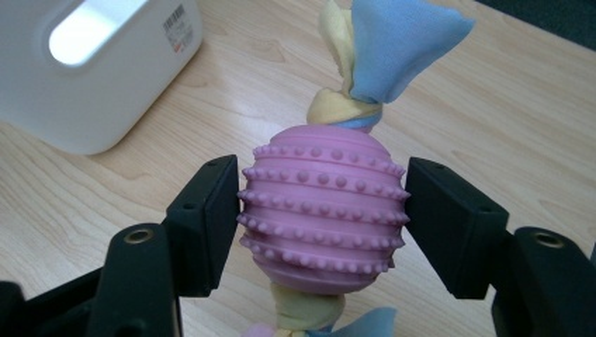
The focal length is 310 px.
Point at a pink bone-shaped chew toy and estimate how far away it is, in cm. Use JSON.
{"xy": [324, 218], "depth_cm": 7.2}
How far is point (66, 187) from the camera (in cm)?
25.0
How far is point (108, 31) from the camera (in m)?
0.193
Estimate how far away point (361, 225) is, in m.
0.073
